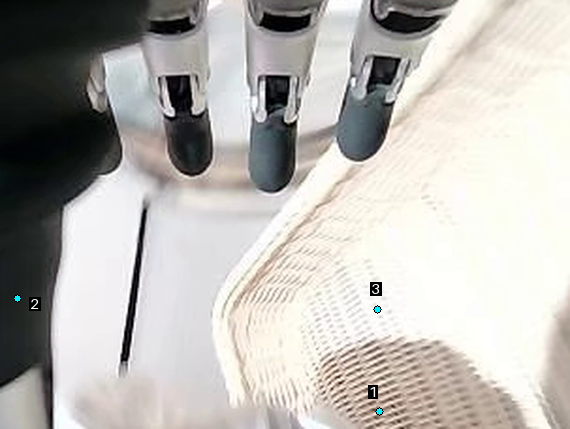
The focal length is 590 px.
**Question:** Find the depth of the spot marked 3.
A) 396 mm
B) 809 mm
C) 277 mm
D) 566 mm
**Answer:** A) 396 mm

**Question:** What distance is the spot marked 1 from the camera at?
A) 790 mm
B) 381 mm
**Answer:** B) 381 mm

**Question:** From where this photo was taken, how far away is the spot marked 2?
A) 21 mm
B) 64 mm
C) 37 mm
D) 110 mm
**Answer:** B) 64 mm

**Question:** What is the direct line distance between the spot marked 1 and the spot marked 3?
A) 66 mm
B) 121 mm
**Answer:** A) 66 mm

